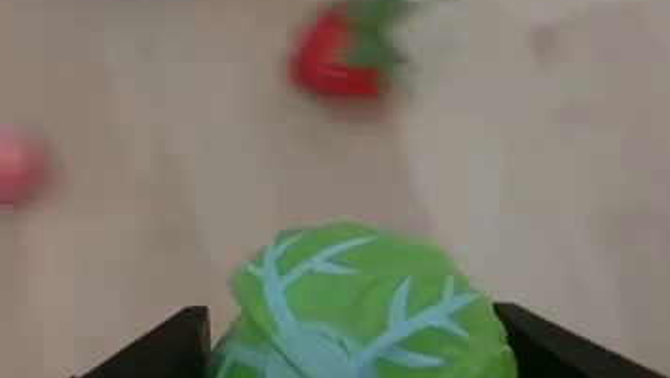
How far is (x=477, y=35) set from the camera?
0.687 feet

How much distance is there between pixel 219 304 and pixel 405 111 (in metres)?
0.09

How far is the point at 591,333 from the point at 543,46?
92 millimetres

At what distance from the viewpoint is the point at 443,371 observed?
80mm

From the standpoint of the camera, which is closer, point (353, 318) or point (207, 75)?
point (353, 318)

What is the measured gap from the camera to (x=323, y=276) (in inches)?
3.50

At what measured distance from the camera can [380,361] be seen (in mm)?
80

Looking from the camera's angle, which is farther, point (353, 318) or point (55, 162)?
point (55, 162)

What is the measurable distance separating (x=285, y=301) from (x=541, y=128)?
140 millimetres

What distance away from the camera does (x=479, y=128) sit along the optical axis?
0.668 ft

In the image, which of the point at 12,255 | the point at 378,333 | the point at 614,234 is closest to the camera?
the point at 378,333

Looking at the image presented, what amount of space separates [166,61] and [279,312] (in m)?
0.16

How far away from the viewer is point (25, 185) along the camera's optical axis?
20.9 cm

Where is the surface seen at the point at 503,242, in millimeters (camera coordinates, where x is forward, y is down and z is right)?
(197, 17, 52)

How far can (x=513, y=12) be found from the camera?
0.686ft

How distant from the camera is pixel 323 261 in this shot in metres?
0.09

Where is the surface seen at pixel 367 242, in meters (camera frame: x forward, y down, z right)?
(0.096, 0.008, 0.005)

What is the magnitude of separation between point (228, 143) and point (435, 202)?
0.07 m

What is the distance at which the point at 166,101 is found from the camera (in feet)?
0.71

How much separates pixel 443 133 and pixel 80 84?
5.19 inches

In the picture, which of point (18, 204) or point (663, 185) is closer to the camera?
point (663, 185)

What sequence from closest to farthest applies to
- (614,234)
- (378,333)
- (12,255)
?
(378,333) < (614,234) < (12,255)

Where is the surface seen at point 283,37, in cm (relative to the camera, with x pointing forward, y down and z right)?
(21.7, -5.3, -1.8)
